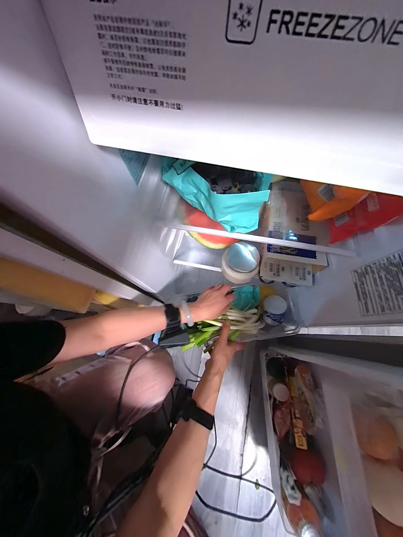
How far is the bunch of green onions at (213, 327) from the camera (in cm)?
50.6
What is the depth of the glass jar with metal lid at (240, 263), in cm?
47.6
